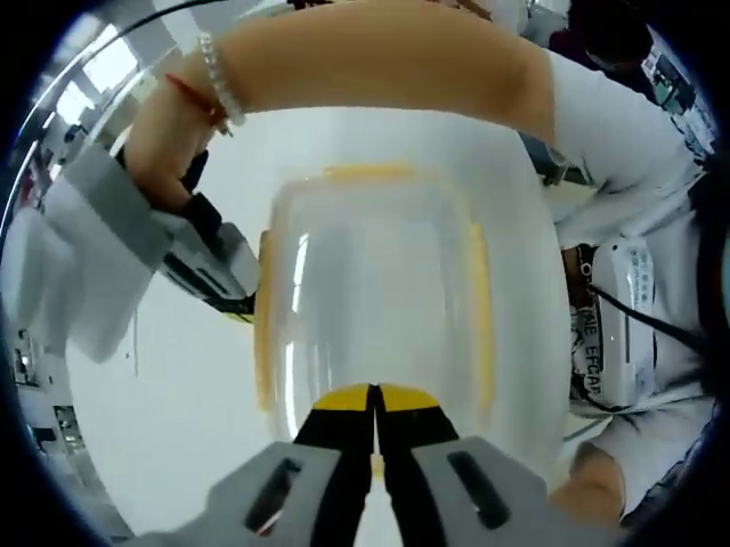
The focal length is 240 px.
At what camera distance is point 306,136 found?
279 mm

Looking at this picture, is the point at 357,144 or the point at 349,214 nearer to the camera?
the point at 349,214

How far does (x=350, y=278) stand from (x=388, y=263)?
1.48 inches

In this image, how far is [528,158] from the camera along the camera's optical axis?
0.842ft

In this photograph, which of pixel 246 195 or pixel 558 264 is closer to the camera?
pixel 558 264

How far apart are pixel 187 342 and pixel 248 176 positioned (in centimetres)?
22.4

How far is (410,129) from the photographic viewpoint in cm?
27.3

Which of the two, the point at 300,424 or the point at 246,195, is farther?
the point at 246,195

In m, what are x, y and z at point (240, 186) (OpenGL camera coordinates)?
(-0.169, 0.111, -0.265)

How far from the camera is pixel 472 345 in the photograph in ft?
0.663

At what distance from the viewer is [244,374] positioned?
0.208m

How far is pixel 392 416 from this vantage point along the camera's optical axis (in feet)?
0.246

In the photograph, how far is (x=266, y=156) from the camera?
27.5cm

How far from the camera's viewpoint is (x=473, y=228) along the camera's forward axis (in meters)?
0.231

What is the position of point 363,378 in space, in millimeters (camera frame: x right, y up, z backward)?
(-7, -96, -201)

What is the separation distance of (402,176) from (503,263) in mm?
144

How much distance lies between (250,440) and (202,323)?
143 millimetres
